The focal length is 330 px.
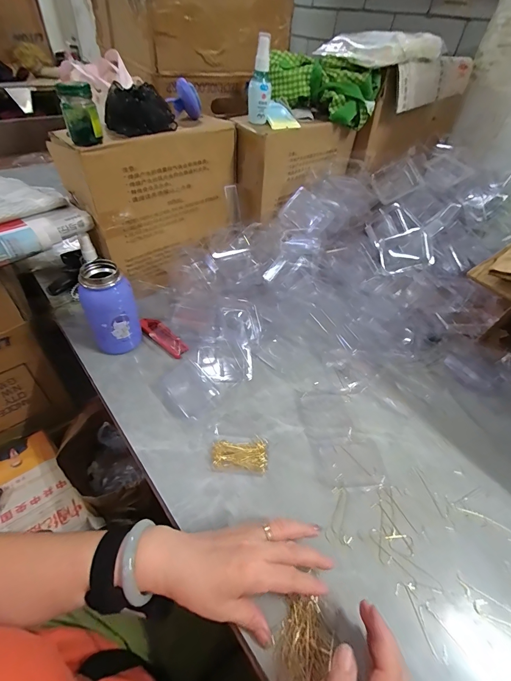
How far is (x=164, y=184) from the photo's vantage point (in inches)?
21.82

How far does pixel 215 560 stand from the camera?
290 mm

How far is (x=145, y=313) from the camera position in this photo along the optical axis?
63.8cm

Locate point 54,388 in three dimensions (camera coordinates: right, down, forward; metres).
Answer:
(-0.448, 0.107, 0.725)

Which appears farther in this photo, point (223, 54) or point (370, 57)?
point (223, 54)

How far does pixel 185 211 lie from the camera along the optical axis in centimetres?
61.5

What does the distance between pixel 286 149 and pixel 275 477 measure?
568 mm

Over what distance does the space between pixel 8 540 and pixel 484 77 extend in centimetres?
123.5

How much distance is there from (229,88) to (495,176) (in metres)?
0.613

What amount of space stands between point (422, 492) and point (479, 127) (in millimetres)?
913

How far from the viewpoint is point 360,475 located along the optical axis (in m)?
0.426

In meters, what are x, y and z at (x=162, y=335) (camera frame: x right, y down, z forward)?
(-0.161, -0.008, 0.562)

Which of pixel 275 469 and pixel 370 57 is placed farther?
pixel 370 57

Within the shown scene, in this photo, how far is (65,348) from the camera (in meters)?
0.951

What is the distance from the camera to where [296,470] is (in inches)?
16.78

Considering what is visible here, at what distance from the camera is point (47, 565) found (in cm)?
28.5

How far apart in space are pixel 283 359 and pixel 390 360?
185mm

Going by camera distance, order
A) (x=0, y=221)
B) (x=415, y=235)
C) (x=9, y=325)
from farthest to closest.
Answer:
1. (x=415, y=235)
2. (x=9, y=325)
3. (x=0, y=221)

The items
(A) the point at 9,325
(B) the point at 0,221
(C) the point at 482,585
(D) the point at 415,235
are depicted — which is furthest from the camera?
(D) the point at 415,235

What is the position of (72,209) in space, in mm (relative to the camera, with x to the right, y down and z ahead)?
(-302, -216, 537)

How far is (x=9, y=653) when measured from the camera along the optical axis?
0.227 m

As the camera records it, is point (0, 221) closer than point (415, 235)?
Yes

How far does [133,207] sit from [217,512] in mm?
478
